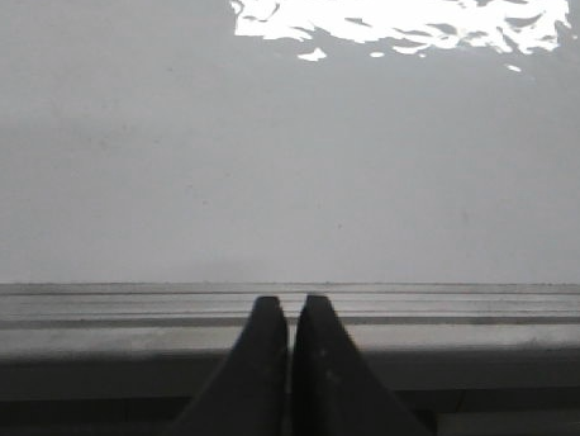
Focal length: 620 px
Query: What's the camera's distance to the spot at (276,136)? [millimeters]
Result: 203
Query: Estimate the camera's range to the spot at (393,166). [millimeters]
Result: 204
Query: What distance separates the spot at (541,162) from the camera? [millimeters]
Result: 206
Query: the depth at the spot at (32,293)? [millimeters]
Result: 179
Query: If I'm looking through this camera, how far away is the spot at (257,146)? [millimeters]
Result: 202
